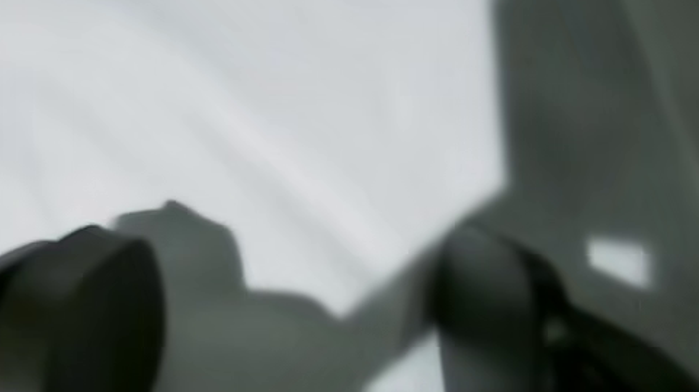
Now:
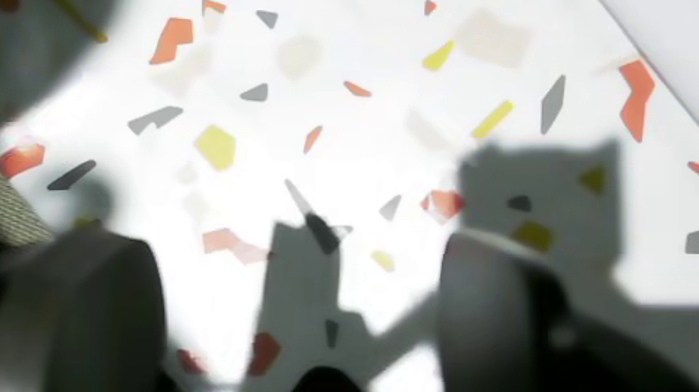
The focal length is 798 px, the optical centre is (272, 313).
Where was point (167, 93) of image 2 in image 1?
out of view
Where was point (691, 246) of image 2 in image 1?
out of view
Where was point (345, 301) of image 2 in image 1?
out of view
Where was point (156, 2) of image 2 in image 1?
out of view
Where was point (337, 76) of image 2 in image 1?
out of view
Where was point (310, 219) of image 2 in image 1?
out of view
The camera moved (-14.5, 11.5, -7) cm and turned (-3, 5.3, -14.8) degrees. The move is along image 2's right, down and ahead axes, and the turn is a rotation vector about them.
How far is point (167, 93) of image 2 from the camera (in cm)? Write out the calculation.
Match in image 1: out of view, so can't triangulate
Depth by eye ≈ 23.2 cm
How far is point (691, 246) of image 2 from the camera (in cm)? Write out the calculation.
Match in image 1: out of view, so can't triangulate
Depth by eye ≈ 21.3 cm
